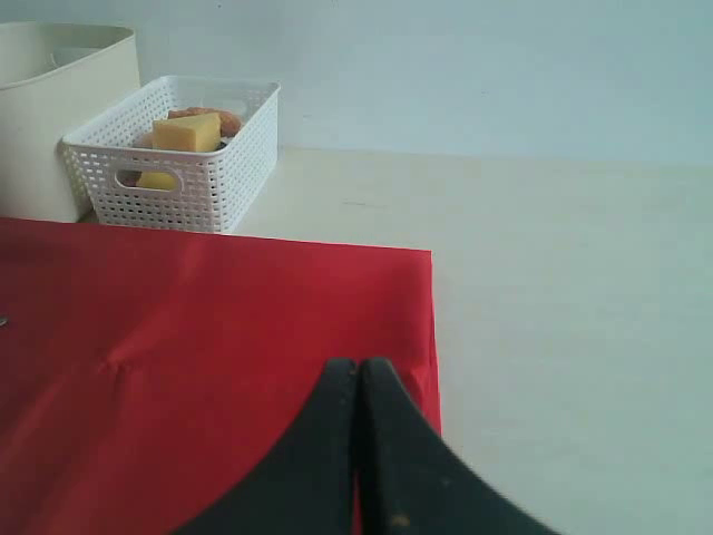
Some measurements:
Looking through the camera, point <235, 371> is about 36.1 centimetres away.
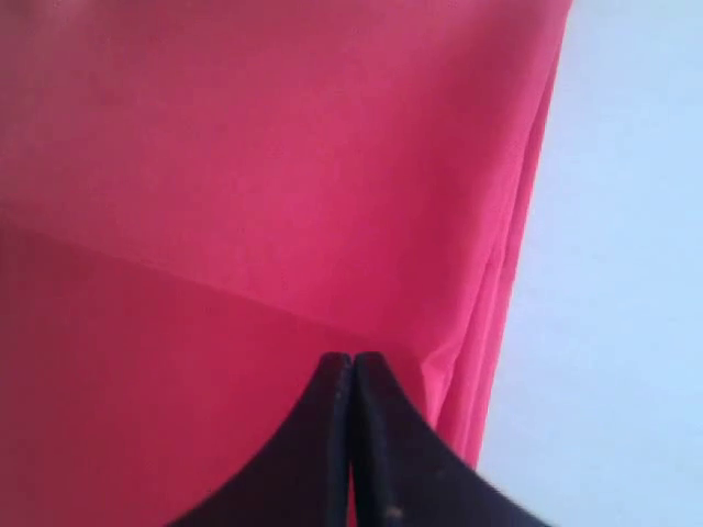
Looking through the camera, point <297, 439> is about 8.1 centimetres away.
